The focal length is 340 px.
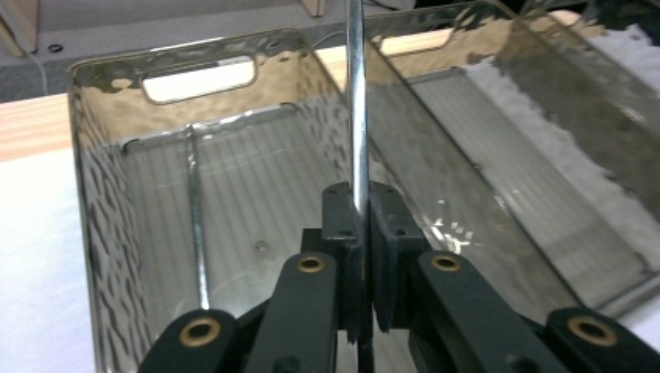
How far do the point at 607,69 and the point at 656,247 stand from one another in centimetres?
15.2

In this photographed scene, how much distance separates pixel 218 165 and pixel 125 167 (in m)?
0.07

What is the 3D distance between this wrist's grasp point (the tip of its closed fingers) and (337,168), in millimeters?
152

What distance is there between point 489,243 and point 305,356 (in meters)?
0.18

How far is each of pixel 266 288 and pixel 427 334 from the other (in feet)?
0.54

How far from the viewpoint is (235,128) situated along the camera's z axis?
0.29 meters

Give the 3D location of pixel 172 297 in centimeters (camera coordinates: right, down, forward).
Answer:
(-9.7, 6.9, 20.7)

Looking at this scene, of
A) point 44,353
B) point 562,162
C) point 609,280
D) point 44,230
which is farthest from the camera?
point 562,162

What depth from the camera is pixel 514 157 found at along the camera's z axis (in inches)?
12.17

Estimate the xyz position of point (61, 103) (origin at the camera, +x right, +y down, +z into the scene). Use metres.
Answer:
(-0.237, -0.073, 0.296)

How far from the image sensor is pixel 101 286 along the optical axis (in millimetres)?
143

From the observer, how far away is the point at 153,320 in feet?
0.65

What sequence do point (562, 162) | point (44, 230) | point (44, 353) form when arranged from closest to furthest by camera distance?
1. point (44, 353)
2. point (44, 230)
3. point (562, 162)

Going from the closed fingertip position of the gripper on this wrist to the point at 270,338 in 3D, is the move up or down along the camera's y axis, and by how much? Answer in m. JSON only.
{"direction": "down", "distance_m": 0.017}

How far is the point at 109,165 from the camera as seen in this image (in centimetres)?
21.7

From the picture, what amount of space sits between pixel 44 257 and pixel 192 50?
16.6 cm

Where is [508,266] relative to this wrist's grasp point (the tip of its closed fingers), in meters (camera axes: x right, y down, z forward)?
(0.092, 0.039, 0.079)

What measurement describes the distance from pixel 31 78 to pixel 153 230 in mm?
1290

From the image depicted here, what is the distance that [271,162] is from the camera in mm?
274

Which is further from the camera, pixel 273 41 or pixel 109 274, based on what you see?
pixel 273 41

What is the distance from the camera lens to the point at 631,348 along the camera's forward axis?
0.05m

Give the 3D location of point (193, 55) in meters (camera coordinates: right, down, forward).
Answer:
(-0.096, -0.094, 0.240)

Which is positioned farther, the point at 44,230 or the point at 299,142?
the point at 299,142

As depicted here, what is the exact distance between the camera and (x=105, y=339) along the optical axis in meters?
0.13

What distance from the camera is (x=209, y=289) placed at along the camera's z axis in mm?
212

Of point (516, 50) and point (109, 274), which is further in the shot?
point (516, 50)

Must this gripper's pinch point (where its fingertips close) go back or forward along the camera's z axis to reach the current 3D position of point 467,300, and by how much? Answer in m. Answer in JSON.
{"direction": "back", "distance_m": 0.053}
